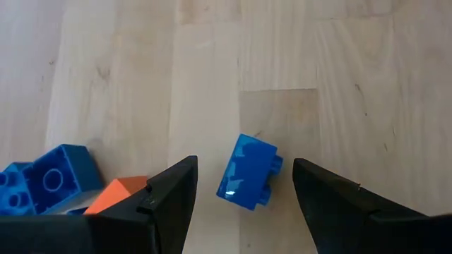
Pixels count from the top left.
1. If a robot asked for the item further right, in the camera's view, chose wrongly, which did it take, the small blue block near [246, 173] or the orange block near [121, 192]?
the orange block
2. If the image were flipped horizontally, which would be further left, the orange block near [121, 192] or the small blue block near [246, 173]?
the small blue block
